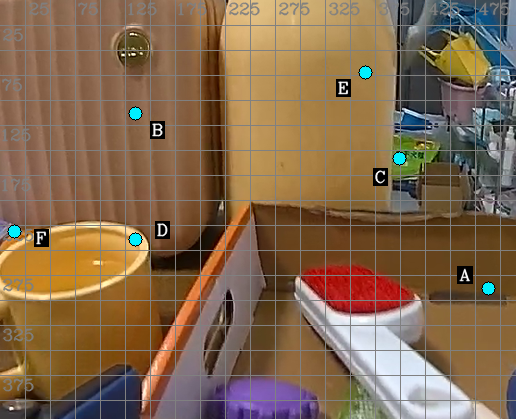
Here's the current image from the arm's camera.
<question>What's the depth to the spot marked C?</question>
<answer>258 cm</answer>
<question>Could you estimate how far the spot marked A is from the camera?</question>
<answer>40 cm</answer>
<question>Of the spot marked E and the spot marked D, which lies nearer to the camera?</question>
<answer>the spot marked D</answer>
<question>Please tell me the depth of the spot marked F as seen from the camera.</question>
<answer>44 cm</answer>
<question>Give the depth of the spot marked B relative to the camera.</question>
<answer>41 cm</answer>
